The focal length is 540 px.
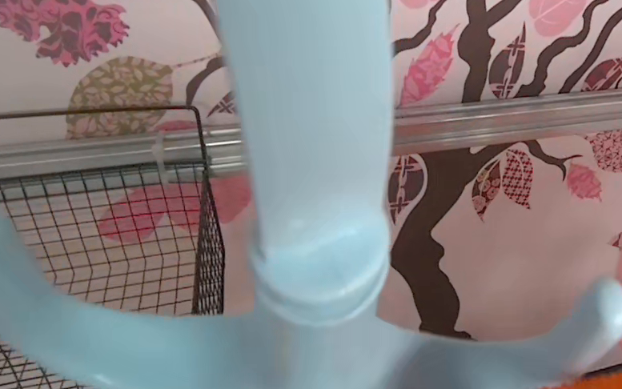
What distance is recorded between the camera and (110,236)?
522 mm

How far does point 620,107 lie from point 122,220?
46.7 cm

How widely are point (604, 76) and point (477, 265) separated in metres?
0.251

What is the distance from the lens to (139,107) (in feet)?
1.491

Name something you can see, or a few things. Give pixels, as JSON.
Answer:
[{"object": "blue hook", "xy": [293, 288]}]

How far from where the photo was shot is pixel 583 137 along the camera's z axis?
53.6cm

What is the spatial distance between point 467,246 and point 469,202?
6.0cm

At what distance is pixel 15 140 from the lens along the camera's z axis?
1.507 feet

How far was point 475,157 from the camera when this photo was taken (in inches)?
20.96

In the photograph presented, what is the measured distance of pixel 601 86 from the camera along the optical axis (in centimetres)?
49.8

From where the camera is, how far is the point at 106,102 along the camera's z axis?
45.3 cm

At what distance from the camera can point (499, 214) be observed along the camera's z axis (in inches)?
22.83

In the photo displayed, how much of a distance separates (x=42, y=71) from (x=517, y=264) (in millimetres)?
504

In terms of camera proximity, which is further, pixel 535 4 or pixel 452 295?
pixel 452 295

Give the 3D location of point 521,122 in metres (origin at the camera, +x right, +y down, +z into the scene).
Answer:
(0.197, -0.064, 0.467)

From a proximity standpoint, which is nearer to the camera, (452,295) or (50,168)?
(50,168)

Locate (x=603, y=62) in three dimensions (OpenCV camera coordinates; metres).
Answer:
(0.294, -0.126, 0.482)
